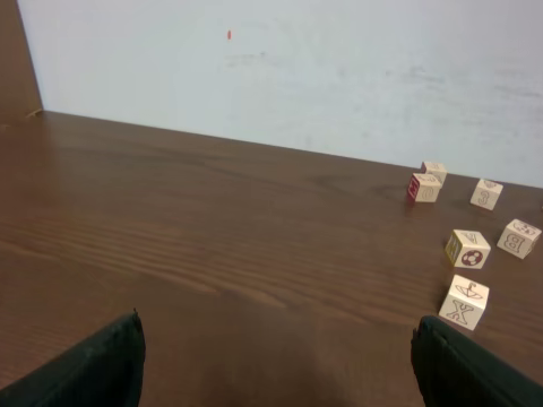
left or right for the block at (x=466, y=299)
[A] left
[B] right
B

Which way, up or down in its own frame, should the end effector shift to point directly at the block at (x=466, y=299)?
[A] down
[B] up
A

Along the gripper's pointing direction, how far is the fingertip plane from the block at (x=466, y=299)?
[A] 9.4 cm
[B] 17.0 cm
B

